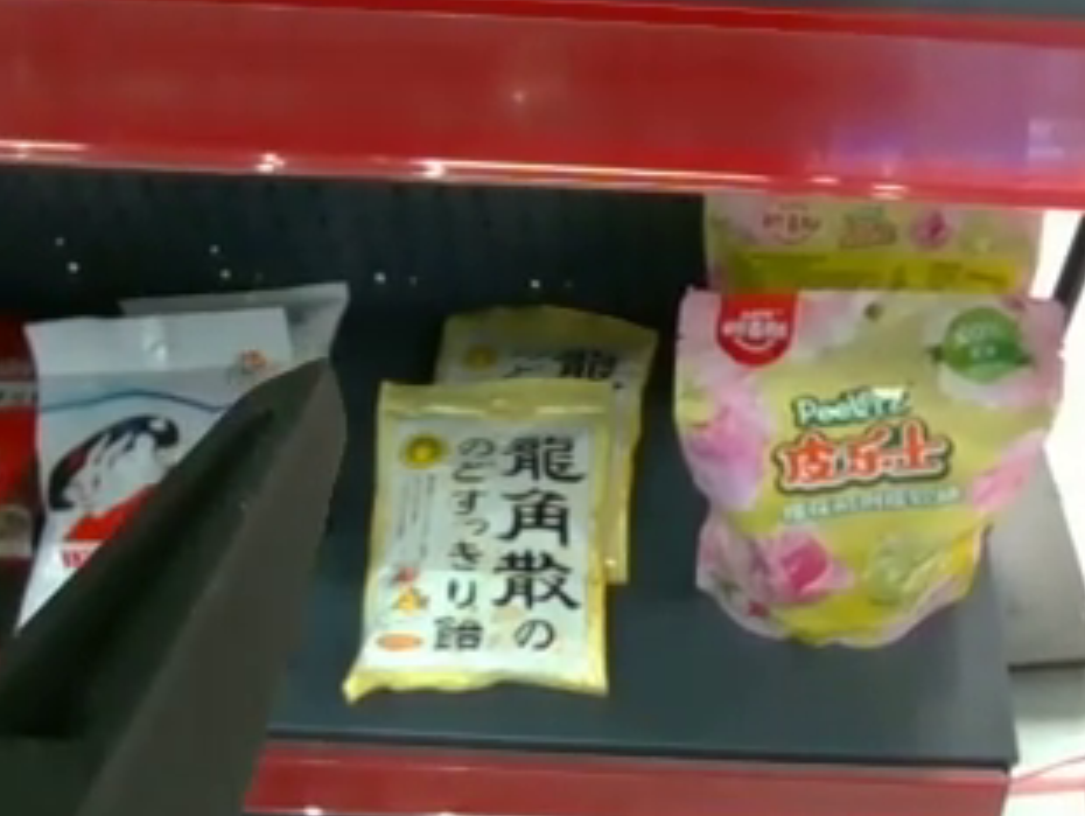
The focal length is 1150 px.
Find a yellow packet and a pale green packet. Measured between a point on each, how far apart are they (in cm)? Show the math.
Yellow packet: at (491, 530), depth ≈ 62.0 cm
Pale green packet: at (862, 460), depth ≈ 52.9 cm
Gap across the image ≈ 19.0 cm
Depth gap = 62.0 − 52.9 = 9.1 cm
Distance = √(gap across the image² + depth gap²) = √(19.0² + 9.1²) = 21.1 cm
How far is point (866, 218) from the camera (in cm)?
56.9
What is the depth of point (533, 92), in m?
0.246
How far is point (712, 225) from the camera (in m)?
0.577
